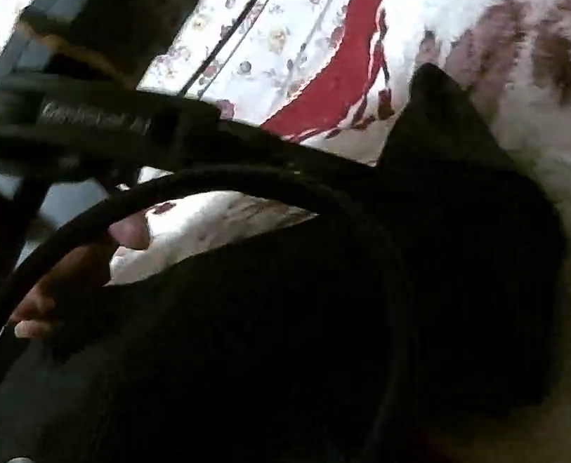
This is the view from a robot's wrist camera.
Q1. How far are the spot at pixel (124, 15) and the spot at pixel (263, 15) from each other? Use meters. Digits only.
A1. 0.315

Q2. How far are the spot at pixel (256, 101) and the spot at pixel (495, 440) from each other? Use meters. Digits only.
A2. 0.422

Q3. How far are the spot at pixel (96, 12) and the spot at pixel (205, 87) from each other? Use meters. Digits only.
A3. 0.332

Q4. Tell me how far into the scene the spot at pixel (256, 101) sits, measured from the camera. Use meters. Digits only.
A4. 0.453

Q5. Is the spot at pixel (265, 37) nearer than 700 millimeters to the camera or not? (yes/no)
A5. Yes.

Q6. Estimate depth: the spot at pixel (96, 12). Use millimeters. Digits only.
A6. 136

